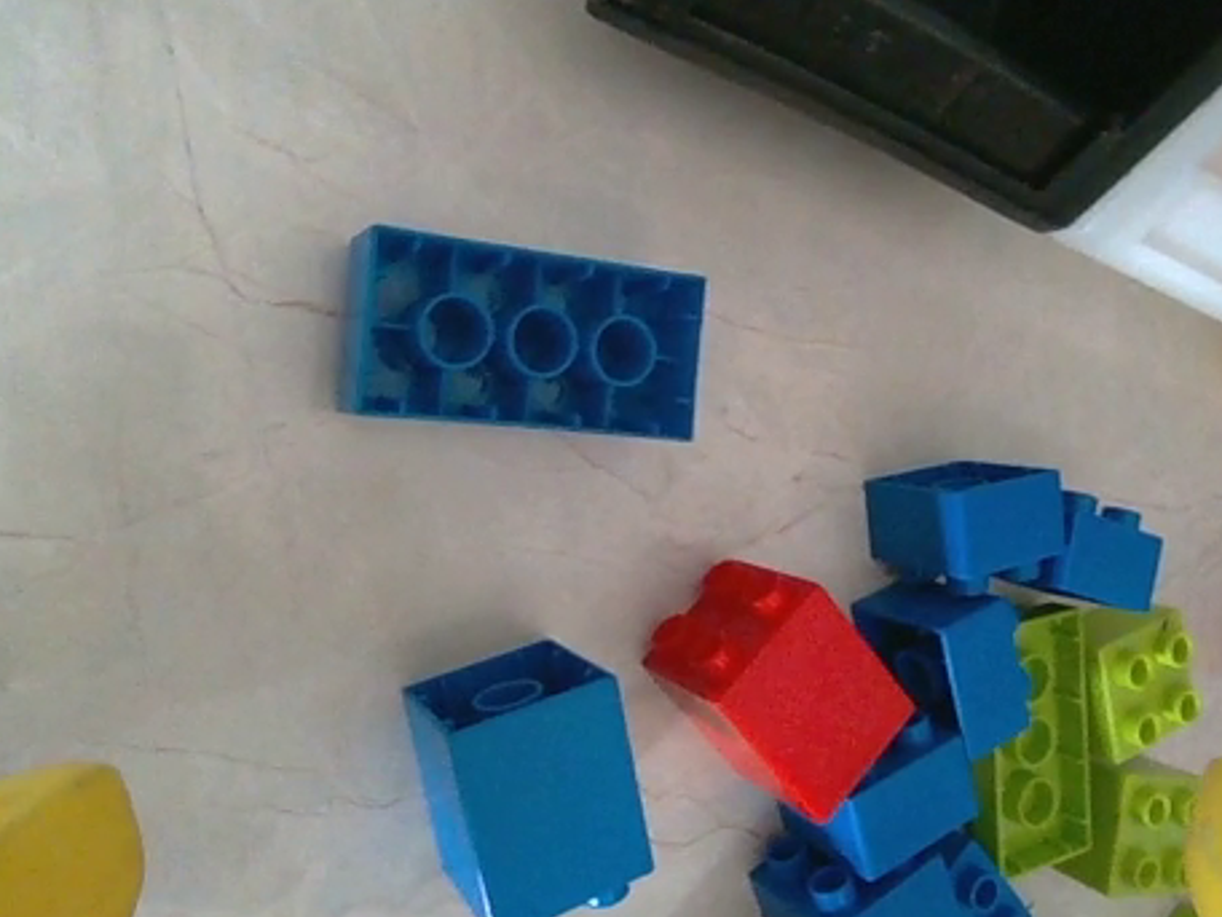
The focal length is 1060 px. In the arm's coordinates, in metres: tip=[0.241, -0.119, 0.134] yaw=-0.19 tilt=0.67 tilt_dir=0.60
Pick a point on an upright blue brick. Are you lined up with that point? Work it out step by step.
Upright blue brick: pixel (526, 789)
Where the gripper would land if lowered vertically: (346, 613)
Gap right in the picture ~ 0.023 m
Gap up in the picture ~ -0.027 m
Picture right, in the arm's axes = (cos(yaw), sin(yaw)) = (cos(-0.19), sin(-0.19)) = (0.982, -0.189)
Picture up, in the arm's axes = (-sin(yaw), cos(yaw)) = (0.189, 0.982)
Move = gap right * picture right + gap up * picture up = 0.023 * (0.982, -0.189) + (-0.027) * (0.189, 0.982) = (0.017, -0.031) m
Target = tip + move = (0.241, -0.119) + (0.017, -0.031) = (0.258, -0.150) m
Length of the move = sqrt(0.017**2 + (-0.031)**2) = 0.035 m
Lined up (within 0.02 m)? 0.035 >= 0.02, so no
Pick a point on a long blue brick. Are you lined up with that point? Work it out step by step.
Long blue brick: pixel (521, 331)
Where the gripper would land if lowered vertically: (346, 613)
Gap right in the picture ~ 0.027 m
Gap up in the picture ~ 0.052 m
Picture right, in the arm's axes = (cos(yaw), sin(yaw)) = (cos(-0.19), sin(-0.19)) = (0.982, -0.189)
Picture up, in the arm's axes = (-sin(yaw), cos(yaw)) = (0.189, 0.982)
Move = gap right * picture right + gap up * picture up = 0.027 * (0.982, -0.189) + 0.052 * (0.189, 0.982) = (0.036, 0.046) m
Target = tip + move = (0.241, -0.119) + (0.036, 0.046) = (0.277, -0.073) m
Length of the move = sqrt(0.036**2 + 0.046**2) = 0.058 m
Lined up (within 0.02 m)? 0.058 >= 0.02, so no
